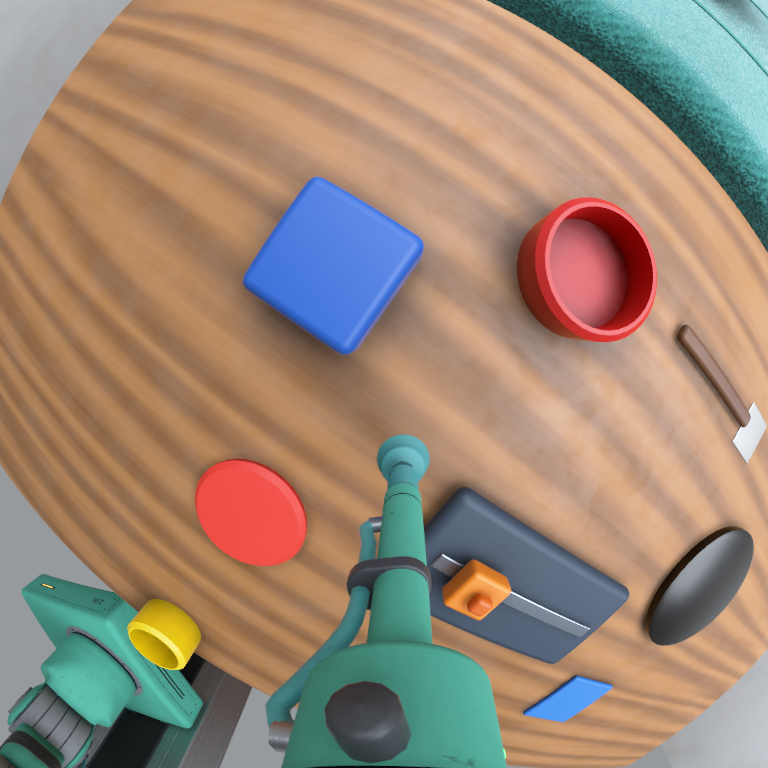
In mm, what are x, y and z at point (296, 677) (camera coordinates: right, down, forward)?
(-22, 74, 70)

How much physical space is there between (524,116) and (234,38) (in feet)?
0.93

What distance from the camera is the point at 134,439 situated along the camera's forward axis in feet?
0.95

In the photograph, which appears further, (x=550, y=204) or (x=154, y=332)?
(x=154, y=332)

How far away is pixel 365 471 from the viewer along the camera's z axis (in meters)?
0.28

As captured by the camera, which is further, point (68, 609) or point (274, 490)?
point (68, 609)

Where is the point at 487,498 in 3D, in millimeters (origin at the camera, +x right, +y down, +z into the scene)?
(83, 92, 279)

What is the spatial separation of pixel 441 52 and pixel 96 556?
64.5 centimetres

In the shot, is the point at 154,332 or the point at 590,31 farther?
the point at 590,31

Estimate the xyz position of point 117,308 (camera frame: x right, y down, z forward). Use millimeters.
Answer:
(-243, -69, 270)

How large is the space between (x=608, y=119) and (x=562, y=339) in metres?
0.21

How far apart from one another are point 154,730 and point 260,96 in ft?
3.16

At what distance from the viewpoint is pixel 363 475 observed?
0.28 m

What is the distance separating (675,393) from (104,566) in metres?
0.65

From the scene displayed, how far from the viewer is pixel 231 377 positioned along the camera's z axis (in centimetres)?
27.4

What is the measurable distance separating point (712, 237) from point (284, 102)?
40.3 cm

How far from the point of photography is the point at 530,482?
0.28 metres

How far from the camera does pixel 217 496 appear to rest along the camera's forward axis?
0.922 ft

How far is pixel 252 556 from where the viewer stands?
0.29 m

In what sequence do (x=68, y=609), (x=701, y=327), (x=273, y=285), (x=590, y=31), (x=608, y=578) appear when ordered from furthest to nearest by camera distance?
(x=590, y=31)
(x=68, y=609)
(x=608, y=578)
(x=701, y=327)
(x=273, y=285)

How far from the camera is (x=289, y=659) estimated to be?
0.32 m

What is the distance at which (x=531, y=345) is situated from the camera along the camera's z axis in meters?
0.26

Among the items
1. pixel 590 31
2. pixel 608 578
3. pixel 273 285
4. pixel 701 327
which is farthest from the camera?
pixel 590 31
